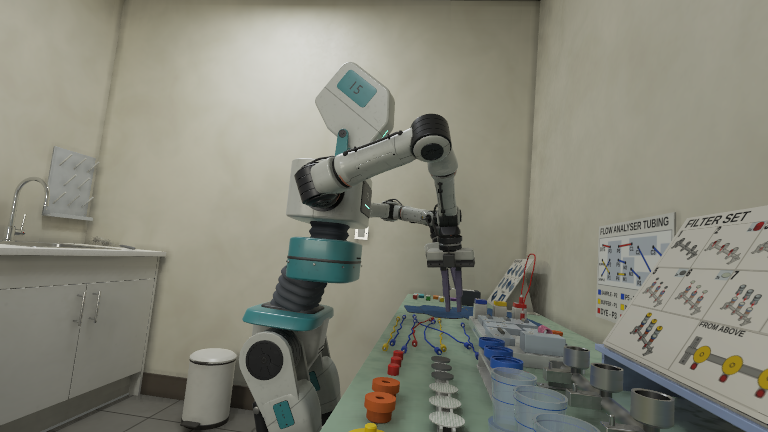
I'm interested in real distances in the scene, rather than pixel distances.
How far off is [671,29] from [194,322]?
2737 mm

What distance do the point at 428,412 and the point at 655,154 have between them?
914 millimetres

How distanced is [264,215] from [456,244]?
69.78 inches

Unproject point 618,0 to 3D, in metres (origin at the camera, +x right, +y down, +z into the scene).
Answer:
(0.794, -0.730, 1.337)

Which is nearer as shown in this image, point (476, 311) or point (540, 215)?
point (476, 311)

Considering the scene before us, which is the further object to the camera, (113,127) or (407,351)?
(113,127)

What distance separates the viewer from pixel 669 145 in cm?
97.6

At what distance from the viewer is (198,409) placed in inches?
83.54

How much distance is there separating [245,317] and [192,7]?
2.645m

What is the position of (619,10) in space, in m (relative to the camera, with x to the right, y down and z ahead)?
(0.789, -0.689, 1.323)

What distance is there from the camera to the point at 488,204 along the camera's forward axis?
240.2cm

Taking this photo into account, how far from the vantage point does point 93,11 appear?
2620 millimetres

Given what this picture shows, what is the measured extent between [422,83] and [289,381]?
2.050m

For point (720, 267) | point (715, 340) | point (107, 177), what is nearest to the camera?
point (715, 340)

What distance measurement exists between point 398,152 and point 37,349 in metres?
2.029

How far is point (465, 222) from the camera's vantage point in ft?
7.895

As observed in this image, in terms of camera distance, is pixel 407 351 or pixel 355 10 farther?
pixel 355 10

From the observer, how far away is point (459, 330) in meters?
1.270

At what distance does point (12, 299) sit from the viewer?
1.690 m

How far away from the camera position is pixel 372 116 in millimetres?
1192

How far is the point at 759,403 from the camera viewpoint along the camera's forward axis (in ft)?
1.367

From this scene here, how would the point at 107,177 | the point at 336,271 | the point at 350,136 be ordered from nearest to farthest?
the point at 336,271, the point at 350,136, the point at 107,177

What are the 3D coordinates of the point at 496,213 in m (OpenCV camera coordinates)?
(0.681, -0.015, 2.391)
